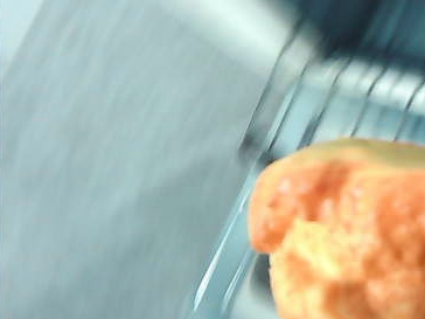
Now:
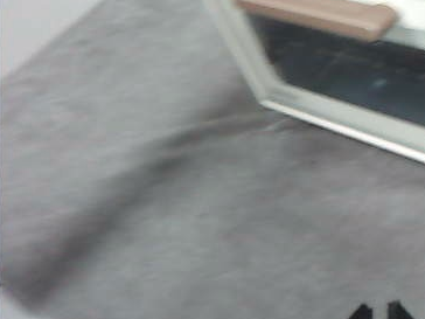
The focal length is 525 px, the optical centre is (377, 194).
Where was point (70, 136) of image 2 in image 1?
[73, 183]
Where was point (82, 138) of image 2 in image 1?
[86, 185]
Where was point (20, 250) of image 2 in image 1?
out of view
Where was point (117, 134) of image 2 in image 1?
[123, 174]
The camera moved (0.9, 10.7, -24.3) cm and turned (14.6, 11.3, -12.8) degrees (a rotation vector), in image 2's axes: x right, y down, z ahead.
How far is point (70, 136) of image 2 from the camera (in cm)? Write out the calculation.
Match in image 1: (73, 183)
Lens distortion: small
With the camera's turn undone = (73, 183) rotated by (-14.6, -11.3, 12.8) degrees = (-93, 235)
Parallax in x = -93 - 70 = -163 px
Pixels from centre = -93 - 377 = -470 px
Depth = (focal length * move right - pixels from centre * move ahead) / parallax = (525 * 0.9 - (-470) * (-24.3)) / (-163) = (472.5 - 11421) / (-163) = -10948.5 / (-163) = 67.2 cm
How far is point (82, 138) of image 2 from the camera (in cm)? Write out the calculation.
Match in image 1: (86, 185)
Lens distortion: small
With the camera's turn undone = (86, 185) rotated by (-14.6, -11.3, 12.8) degrees = (-78, 240)
Parallax in x = -78 - 82 = -160 px
Pixels from centre = -78 - 377 = -455 px
Depth = (focal length * move right - pixels from centre * move ahead) / parallax = (525 * 0.9 - (-455) * (-24.3)) / (-160) = (472.5 - 11056.5) / (-160) = -10584 / (-160) = 66.2 cm
